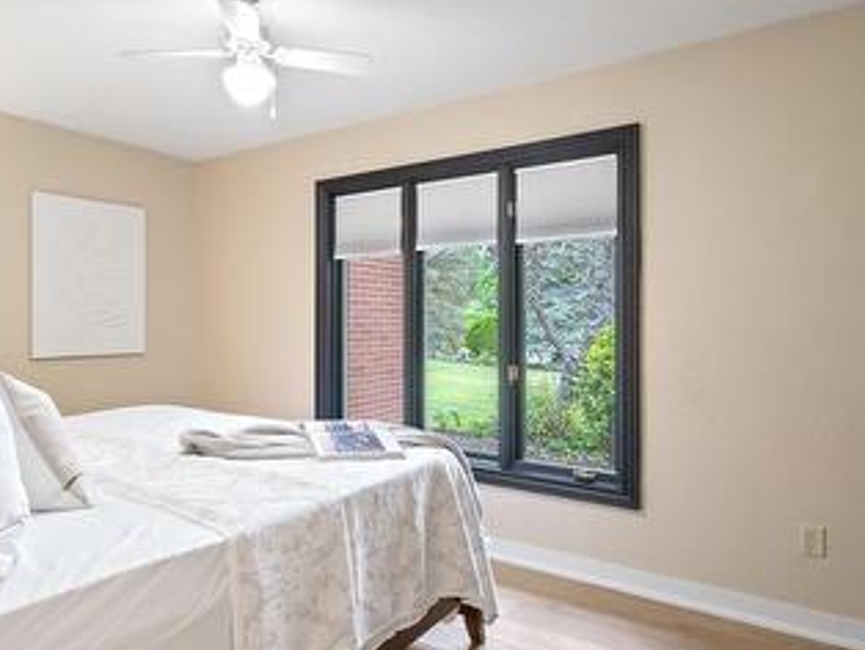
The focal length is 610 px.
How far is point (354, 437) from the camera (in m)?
2.29
